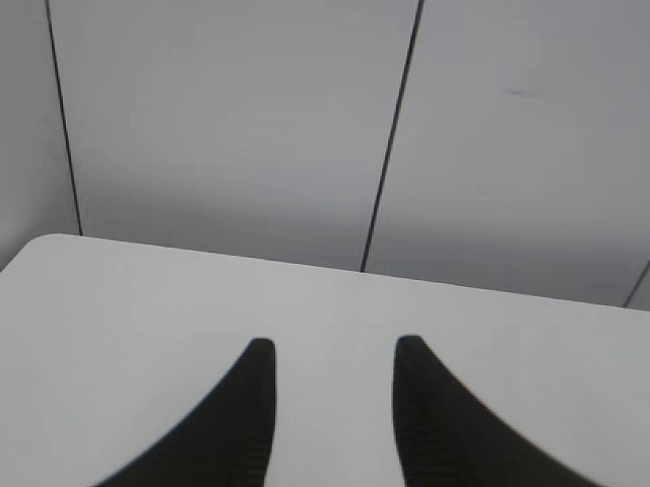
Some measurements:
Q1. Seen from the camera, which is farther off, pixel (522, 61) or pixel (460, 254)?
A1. pixel (460, 254)

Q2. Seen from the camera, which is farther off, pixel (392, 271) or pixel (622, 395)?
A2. pixel (392, 271)

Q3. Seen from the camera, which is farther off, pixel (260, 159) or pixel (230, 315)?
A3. pixel (260, 159)

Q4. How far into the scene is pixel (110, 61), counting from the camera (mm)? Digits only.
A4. 541

